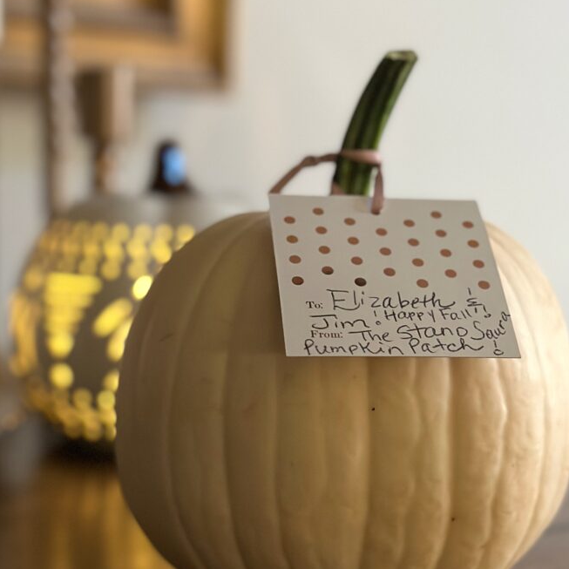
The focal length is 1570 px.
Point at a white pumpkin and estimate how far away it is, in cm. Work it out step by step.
Location: (338, 442)
Opposite edges: (120, 406), (566, 477)
Size in pixels = sqrt((566 - 120)**2 + (477 - 406)**2) = 452 px
Real size ~ 14.9 cm
Depth = focal length * real size / size in pixels = 1570 * 14.9 / 452 = 51.8 cm
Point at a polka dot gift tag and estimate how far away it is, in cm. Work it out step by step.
Location: (388, 279)
Opposite edges: (275, 254), (505, 305)
Size in pixels = sqrt((505 - 275)**2 + (305 - 254)**2) = 236 px
Real size ~ 7.9 cm
Depth = focal length * real size / size in pixels = 1570 * 7.9 / 236 = 52.6 cm
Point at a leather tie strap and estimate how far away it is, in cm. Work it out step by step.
Location: (335, 158)
Opposite edges: (289, 169), (382, 174)
Size in pixels = sqrt((382 - 289)**2 + (174 - 169)**2) = 93 px
Real size ~ 3.2 cm
Depth = focal length * real size / size in pixels = 1570 * 3.2 / 93 = 54.0 cm
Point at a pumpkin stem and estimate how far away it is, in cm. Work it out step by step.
Location: (373, 118)
Opposite edges: (344, 192), (399, 50)
Size in pixels = sqrt((399 - 344)**2 + (192 - 50)**2) = 152 px
Real size ~ 5.3 cm
Depth = focal length * real size / size in pixels = 1570 * 5.3 / 152 = 54.7 cm
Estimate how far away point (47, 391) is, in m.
0.731
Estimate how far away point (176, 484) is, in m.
0.521
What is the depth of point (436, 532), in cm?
51.9
